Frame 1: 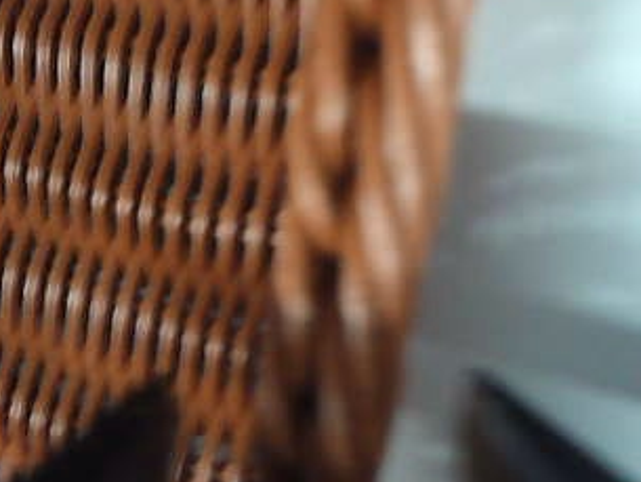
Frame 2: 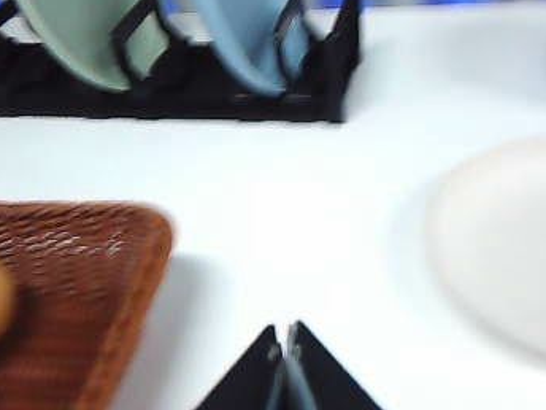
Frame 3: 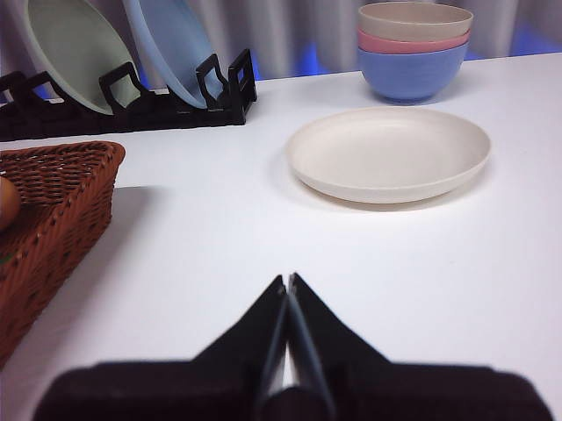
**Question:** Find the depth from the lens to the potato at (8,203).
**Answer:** 33.2 centimeters

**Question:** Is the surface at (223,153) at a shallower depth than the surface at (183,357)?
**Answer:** no

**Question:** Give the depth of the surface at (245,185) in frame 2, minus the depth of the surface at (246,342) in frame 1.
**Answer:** 38.0 centimeters

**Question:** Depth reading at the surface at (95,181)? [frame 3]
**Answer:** 31.4 centimeters

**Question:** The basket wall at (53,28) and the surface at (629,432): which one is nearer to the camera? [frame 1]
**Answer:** the surface at (629,432)

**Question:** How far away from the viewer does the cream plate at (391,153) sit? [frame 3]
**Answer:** 43.8 centimeters

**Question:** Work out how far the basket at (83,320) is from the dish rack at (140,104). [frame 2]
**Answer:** 25.5 centimeters

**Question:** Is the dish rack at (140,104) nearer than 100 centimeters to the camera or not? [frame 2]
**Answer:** yes

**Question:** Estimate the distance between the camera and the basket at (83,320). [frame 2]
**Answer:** 44.5 centimeters

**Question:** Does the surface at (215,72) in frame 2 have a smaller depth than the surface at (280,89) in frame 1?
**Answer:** no

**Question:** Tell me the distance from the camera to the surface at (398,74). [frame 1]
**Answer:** 10.0 centimeters

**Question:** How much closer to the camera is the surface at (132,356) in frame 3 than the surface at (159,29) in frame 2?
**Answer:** 45.9 centimeters

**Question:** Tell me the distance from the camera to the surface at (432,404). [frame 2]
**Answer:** 38.3 centimeters

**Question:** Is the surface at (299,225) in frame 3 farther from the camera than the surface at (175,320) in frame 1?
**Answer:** yes

